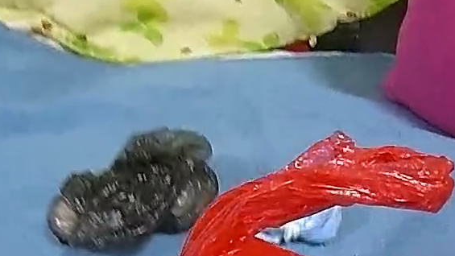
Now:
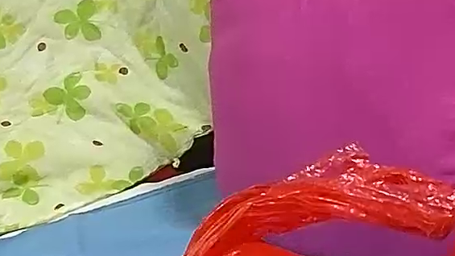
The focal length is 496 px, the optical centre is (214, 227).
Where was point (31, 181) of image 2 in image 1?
[156, 20]
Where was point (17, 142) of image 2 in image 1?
out of view
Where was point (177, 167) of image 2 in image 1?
[313, 45]
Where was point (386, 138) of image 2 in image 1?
out of view
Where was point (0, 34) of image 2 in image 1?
out of view
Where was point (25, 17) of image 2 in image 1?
out of view
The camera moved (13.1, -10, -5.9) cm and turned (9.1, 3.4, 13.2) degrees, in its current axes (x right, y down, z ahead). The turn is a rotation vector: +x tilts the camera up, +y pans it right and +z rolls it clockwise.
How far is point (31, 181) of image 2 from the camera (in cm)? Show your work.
In image 1: (156, 20)
Lens distortion: too large to triangulate
Estimated depth ~ 87.0 cm
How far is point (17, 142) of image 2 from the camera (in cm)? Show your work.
In image 1: out of view, so can't triangulate
Estimated depth ~ 87.4 cm
